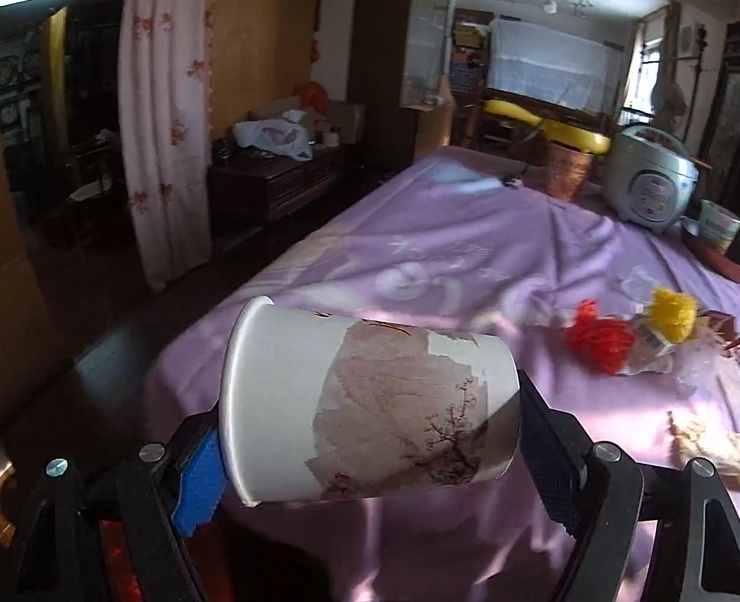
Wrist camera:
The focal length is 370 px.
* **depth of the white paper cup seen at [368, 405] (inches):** 3.6
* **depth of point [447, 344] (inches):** 4.3
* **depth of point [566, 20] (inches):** 127.3
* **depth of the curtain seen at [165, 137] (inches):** 54.6
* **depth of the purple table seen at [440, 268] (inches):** 15.9
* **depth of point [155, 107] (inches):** 50.1
